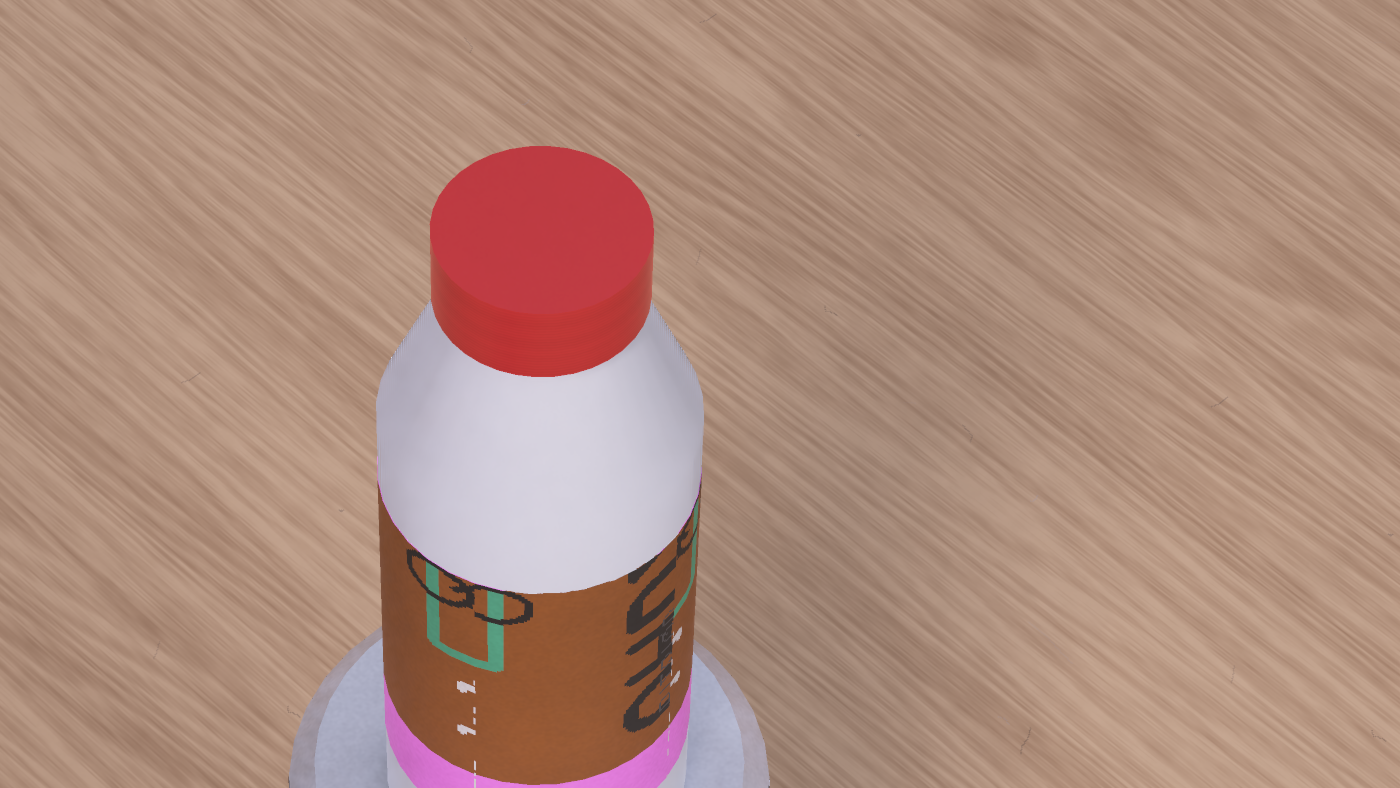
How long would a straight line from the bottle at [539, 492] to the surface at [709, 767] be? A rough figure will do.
approximately 10 cm
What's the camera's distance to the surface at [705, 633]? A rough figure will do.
approximately 104 cm
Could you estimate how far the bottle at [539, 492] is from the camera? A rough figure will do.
approximately 66 cm
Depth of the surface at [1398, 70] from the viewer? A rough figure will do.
approximately 115 cm
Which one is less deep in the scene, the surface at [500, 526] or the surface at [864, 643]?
the surface at [500, 526]
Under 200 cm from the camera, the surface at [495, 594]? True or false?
true
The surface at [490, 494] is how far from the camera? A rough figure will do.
approximately 66 cm
